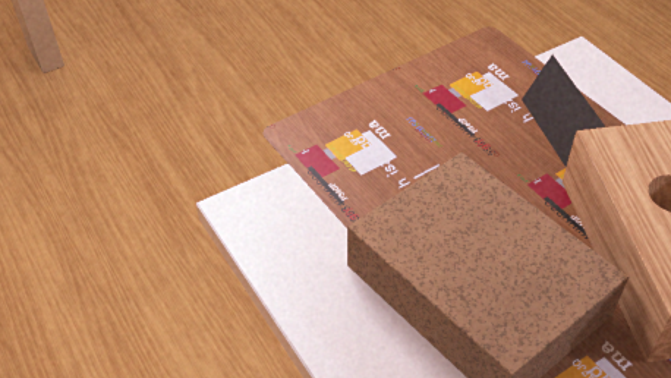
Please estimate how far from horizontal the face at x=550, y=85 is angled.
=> ~66 degrees
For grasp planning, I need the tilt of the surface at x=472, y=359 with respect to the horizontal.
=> ~90 degrees
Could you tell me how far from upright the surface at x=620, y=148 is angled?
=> ~90 degrees
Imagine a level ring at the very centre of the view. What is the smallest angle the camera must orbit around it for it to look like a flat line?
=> ~47 degrees
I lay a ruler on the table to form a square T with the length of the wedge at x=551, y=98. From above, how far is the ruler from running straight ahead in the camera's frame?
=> ~74 degrees
